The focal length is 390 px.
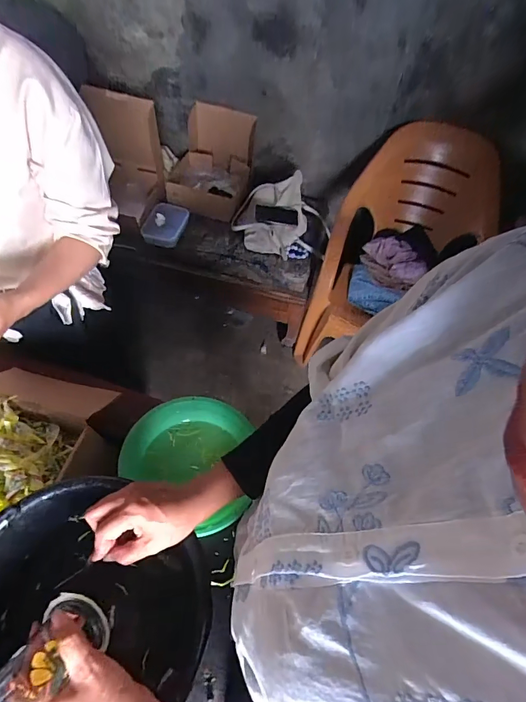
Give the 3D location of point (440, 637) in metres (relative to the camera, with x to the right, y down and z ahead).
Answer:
(0.082, 0.132, 0.168)

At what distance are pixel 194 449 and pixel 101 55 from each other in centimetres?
150.3

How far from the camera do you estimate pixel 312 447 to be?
0.280m

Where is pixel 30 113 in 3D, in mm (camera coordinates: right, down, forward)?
(-285, -287, 507)

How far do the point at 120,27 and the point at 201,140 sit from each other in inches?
15.44

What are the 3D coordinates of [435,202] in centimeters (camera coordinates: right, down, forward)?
(67.2, -56.5, 160.9)

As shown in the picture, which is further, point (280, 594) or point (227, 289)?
point (227, 289)

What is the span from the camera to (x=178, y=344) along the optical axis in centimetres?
160.2

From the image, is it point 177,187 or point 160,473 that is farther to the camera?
point 177,187

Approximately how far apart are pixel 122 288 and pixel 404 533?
138.9 centimetres

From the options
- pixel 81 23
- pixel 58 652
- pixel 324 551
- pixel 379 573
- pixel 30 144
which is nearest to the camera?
pixel 379 573

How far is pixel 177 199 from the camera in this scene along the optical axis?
5.006 ft

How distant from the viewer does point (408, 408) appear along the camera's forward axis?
9.66 inches

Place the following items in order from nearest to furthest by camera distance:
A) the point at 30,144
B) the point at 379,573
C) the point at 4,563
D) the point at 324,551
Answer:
the point at 379,573 → the point at 324,551 → the point at 4,563 → the point at 30,144

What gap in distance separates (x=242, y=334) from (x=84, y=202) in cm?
115.2

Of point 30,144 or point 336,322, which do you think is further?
point 336,322

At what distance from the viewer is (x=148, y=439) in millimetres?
680

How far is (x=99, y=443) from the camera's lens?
605 mm

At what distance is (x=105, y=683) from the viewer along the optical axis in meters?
0.305

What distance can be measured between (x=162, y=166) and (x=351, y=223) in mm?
728

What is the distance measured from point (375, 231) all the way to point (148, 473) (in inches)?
50.45

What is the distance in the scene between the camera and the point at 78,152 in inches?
21.99

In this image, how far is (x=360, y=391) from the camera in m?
0.285
